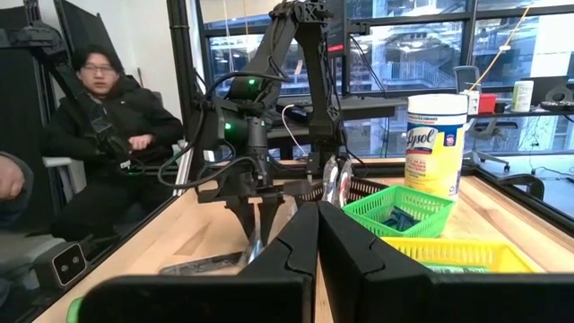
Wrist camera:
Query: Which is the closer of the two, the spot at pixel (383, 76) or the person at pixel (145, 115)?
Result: person at pixel (145, 115)
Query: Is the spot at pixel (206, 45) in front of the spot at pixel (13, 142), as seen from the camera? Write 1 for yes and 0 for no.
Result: 0
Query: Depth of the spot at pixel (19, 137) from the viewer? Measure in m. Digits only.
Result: 2.14
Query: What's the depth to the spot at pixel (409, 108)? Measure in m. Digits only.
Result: 0.59
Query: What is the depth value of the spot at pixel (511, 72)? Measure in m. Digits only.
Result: 3.39
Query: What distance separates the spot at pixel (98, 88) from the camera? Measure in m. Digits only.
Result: 1.46
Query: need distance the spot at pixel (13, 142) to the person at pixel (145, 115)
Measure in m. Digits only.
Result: 1.32
